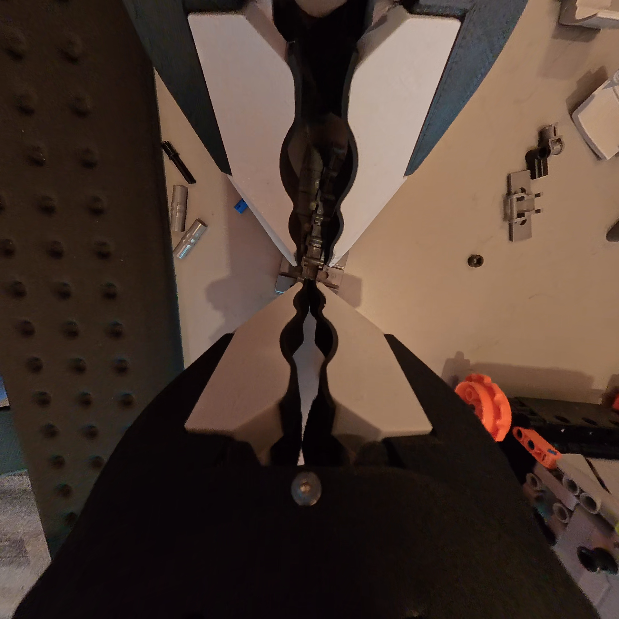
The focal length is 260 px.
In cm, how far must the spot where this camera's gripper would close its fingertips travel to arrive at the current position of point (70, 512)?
21.5

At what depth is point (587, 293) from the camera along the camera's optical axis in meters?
0.165

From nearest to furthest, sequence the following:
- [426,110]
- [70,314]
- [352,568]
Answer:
[352,568], [426,110], [70,314]

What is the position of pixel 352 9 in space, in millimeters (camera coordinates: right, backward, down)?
(13, -79, -91)

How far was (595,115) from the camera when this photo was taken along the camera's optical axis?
14.1 cm

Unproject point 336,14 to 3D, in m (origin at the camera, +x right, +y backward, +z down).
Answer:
(0.009, -0.083, -0.095)

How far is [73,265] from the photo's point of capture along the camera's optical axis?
5.35 inches

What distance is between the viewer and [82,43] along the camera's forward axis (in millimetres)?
115

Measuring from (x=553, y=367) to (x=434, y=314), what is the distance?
93 mm

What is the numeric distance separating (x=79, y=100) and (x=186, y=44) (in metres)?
0.098

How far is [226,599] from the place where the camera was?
3.8 centimetres

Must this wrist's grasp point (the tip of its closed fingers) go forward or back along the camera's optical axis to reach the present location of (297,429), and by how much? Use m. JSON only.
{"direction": "forward", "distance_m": 0.030}

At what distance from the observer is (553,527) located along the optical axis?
0.412 ft

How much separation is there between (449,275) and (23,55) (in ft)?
0.778

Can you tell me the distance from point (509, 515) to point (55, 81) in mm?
220

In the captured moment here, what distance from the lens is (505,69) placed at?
0.138 metres

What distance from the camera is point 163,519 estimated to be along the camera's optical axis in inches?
1.78

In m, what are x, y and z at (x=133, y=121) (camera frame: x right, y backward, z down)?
(-0.087, -0.128, -0.093)

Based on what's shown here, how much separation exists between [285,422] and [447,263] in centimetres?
14.0

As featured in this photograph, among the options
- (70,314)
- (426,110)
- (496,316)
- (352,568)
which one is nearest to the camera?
(352,568)

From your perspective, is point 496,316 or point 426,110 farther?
point 496,316

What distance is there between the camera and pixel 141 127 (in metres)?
0.131

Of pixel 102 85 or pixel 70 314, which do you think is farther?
pixel 70 314

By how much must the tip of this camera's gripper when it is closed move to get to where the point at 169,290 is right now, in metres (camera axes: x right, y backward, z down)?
(-0.084, -0.002, 0.004)

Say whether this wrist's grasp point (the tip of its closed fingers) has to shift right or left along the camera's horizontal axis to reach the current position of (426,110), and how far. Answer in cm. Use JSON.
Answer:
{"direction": "right", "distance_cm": 3.4}

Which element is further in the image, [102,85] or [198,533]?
[102,85]

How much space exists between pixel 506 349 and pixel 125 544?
8.20 inches
